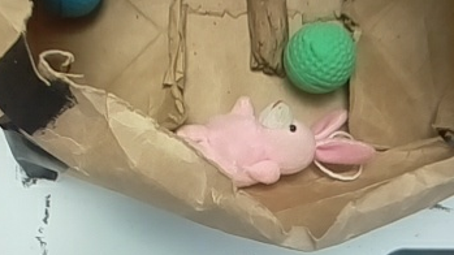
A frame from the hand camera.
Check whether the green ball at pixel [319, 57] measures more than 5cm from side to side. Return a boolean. False
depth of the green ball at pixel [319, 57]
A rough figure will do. 9in.
